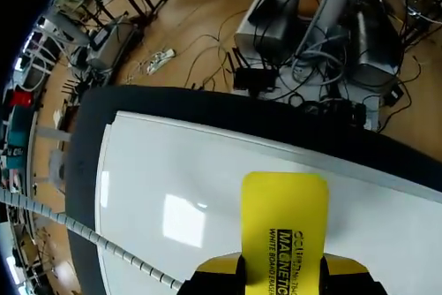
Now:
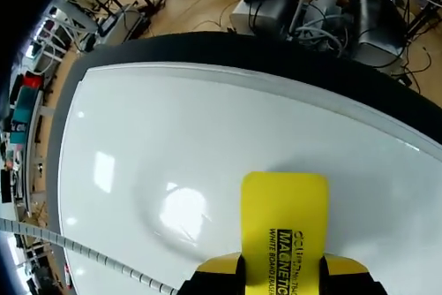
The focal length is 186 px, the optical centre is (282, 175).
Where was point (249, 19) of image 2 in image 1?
[254, 40]
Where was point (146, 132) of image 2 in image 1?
[238, 201]
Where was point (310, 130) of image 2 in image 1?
[364, 197]
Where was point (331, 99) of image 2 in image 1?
[376, 175]
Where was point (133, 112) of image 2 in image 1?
[216, 181]
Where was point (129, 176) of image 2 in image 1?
[222, 236]
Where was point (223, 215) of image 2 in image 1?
hidden
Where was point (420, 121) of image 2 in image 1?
[424, 177]
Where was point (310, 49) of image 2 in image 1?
[362, 133]
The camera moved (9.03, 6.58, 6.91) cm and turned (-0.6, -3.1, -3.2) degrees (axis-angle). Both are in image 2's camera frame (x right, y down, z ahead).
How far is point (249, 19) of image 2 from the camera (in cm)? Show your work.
Match in image 1: (254, 40)
Lens distortion: too large to triangulate
Depth ≈ 59.7 cm
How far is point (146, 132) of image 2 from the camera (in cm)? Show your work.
Match in image 1: (238, 201)
Lens distortion: too large to triangulate
Depth ≈ 14.0 cm
